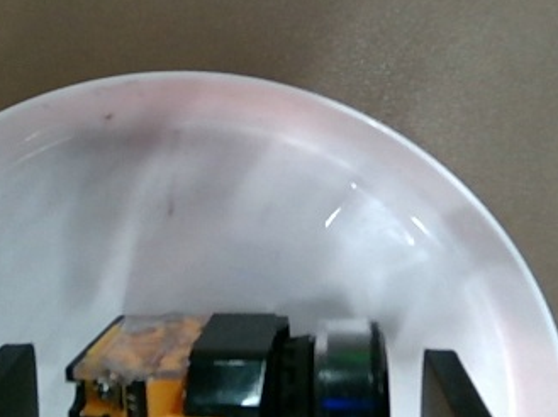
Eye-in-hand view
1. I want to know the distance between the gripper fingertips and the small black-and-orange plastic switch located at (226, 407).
~34 mm
